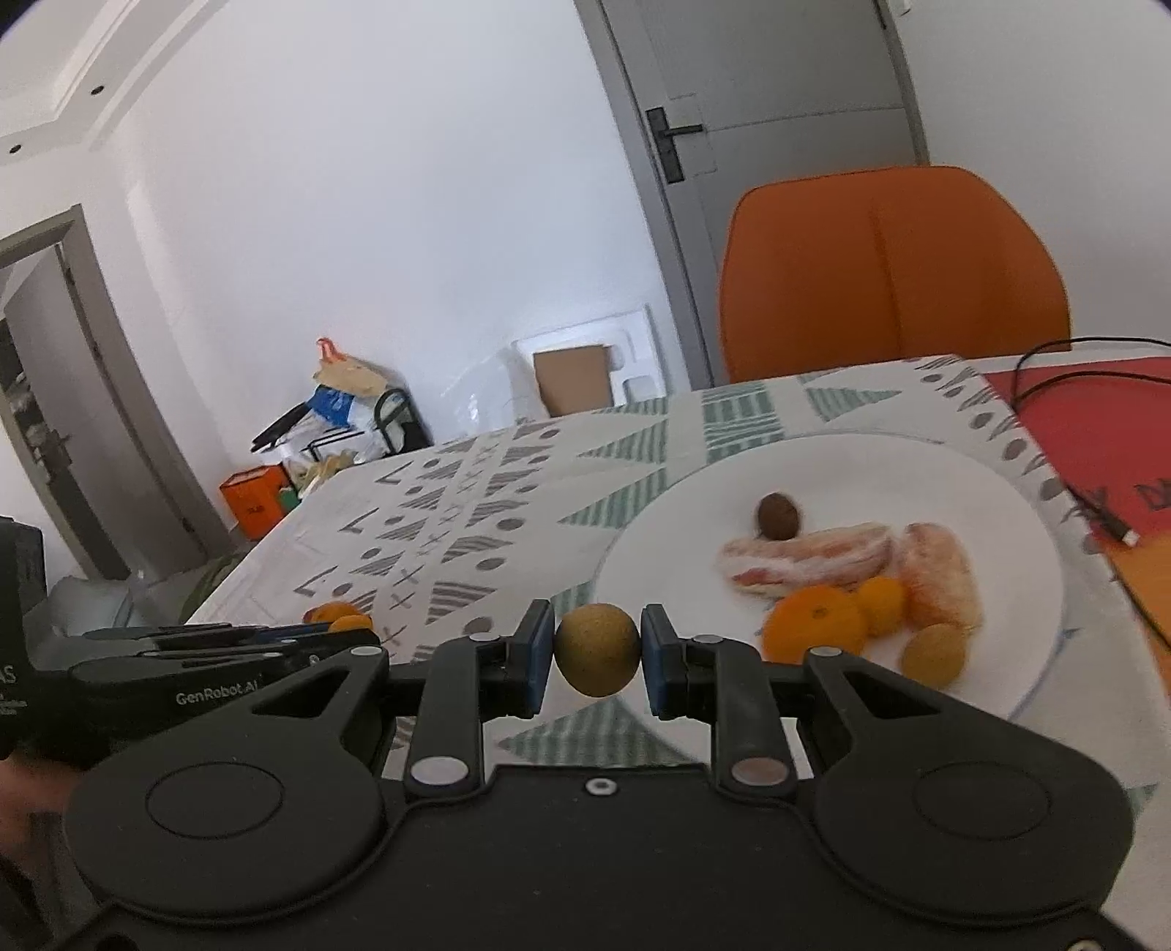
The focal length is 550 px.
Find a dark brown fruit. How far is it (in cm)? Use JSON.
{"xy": [779, 516], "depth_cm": 26.9}
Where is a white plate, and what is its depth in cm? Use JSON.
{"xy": [973, 475], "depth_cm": 22.3}
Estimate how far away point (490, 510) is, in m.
0.399
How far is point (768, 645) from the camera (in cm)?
19.7
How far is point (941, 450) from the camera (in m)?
0.242
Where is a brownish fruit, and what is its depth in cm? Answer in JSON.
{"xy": [934, 653], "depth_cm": 16.7}
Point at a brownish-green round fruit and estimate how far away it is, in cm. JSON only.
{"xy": [596, 649], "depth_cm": 11.7}
